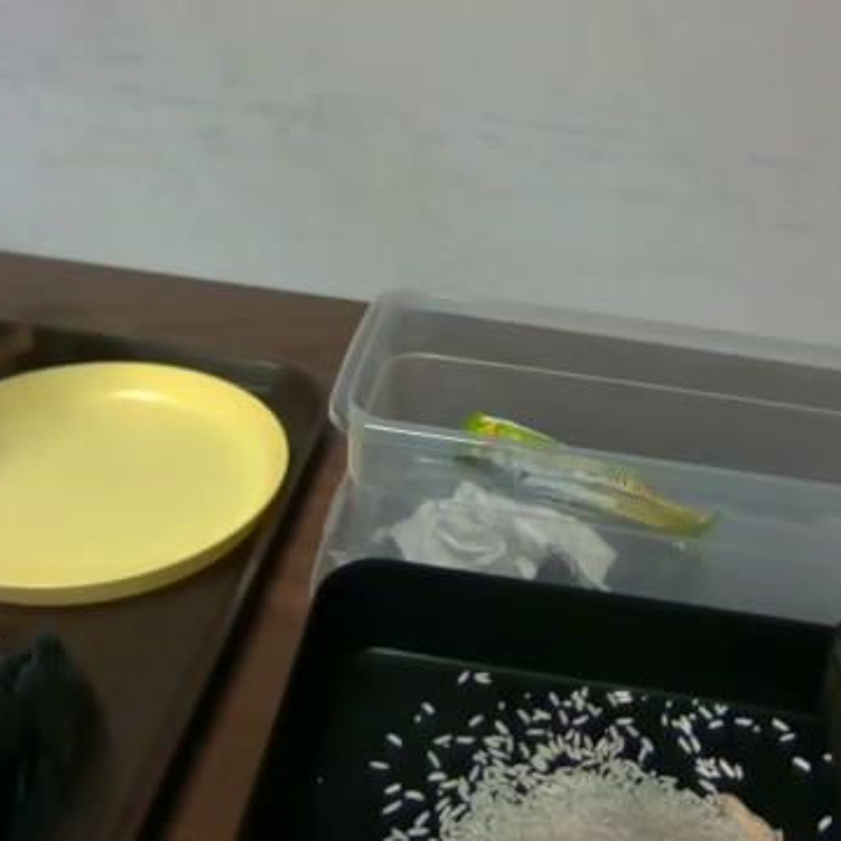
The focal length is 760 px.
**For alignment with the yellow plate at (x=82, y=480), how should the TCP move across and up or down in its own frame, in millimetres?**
Left: 174 mm, down: 112 mm

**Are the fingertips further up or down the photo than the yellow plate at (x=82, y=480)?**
Down

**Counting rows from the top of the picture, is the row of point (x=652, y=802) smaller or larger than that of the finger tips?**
Larger

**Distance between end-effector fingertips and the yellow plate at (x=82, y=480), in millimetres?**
Roughly 327 mm

